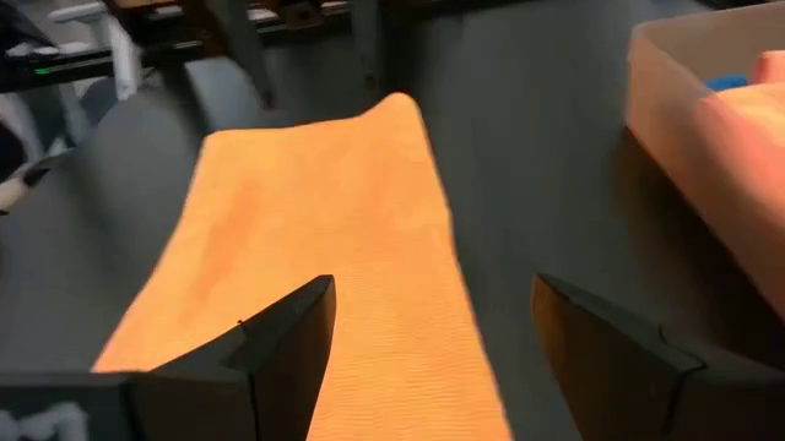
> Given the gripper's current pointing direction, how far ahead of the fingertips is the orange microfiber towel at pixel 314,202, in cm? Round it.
18 cm
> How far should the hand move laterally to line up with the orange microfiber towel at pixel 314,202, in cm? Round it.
Left by 7 cm
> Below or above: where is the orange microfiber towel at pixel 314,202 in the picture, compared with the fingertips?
Above
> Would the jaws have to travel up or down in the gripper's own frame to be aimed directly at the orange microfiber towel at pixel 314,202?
Down
